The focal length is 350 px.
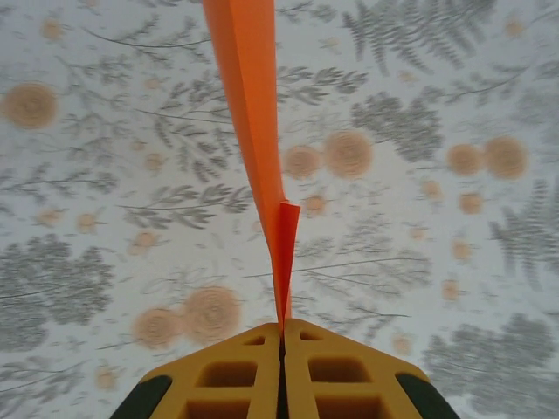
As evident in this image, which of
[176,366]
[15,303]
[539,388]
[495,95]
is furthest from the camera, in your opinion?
[495,95]

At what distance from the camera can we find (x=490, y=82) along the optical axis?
319 millimetres

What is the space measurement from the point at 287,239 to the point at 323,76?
0.249m

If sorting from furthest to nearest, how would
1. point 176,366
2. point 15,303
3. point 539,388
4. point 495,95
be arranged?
point 495,95
point 539,388
point 15,303
point 176,366

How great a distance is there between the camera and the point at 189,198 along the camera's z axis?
10.91 inches

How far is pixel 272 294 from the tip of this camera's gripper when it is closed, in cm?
18.3

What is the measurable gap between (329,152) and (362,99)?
5.8 cm

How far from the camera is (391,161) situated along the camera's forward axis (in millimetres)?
298

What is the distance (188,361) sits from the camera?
0.229ft

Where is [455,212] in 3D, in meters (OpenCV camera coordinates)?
(0.157, 0.003, 0.298)

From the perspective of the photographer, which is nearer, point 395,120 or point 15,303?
point 15,303

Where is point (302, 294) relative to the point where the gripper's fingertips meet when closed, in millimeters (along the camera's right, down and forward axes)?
(20, 33, 182)

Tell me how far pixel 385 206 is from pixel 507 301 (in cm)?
13.4

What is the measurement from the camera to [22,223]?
0.262 meters

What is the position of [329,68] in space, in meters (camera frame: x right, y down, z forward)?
(0.048, -0.125, 0.304)

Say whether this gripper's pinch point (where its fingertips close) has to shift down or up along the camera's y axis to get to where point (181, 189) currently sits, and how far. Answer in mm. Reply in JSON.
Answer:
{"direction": "up", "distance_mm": 51}

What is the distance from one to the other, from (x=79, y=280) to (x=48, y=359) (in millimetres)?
60

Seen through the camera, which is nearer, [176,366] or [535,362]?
[176,366]

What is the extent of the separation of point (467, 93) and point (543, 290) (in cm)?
18.7

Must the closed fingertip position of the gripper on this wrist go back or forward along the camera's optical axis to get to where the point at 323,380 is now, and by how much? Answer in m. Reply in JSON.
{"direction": "back", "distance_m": 0.020}

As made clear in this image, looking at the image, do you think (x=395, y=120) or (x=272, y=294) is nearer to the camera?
(x=272, y=294)

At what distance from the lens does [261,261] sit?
10.88 inches

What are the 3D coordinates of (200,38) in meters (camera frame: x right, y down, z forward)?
(-0.065, -0.148, 0.296)

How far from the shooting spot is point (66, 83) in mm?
279

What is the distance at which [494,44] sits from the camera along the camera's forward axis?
1.066 feet

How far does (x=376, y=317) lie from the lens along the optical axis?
0.916 feet

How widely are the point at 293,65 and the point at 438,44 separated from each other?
14.1cm
